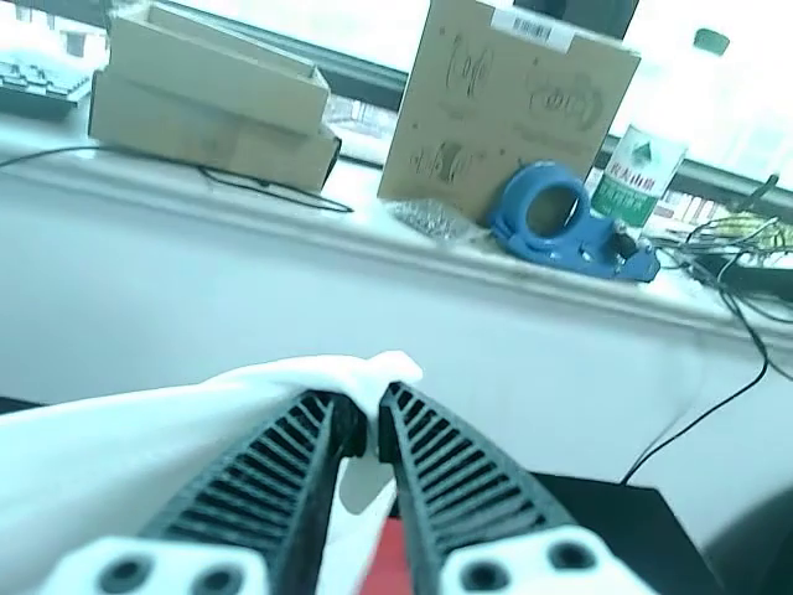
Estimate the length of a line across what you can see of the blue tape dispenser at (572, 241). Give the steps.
Real size ~ 14.4 cm
Opposite edges: (507, 182), (614, 278)
Size in the image = sqrt((614 - 507)**2 + (278 - 182)**2) = 144 px
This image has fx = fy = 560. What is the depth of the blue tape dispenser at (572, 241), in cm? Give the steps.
Depth = focal length * real size / size in the image = 560 * 14.4 / 144 = 56.0 cm
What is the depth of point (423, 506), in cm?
8.8
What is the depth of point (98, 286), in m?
0.519
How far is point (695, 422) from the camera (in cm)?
63.9
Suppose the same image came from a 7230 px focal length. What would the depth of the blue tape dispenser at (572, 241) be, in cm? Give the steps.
Depth = focal length * real size / size in the image = 7230 * 14.4 / 144 = 723.0 cm
